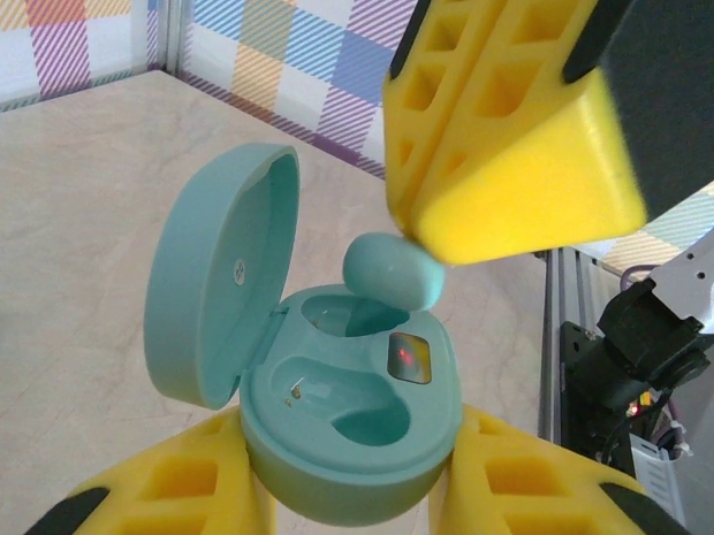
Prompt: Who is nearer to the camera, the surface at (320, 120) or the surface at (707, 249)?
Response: The closer one is the surface at (707, 249).

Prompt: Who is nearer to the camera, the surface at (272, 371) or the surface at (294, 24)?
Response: The closer one is the surface at (272, 371).

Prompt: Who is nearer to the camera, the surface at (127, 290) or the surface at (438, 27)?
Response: The closer one is the surface at (438, 27).

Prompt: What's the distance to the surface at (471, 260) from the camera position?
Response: 88 millimetres.

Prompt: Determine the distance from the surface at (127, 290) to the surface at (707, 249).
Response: They're about 498 millimetres apart.

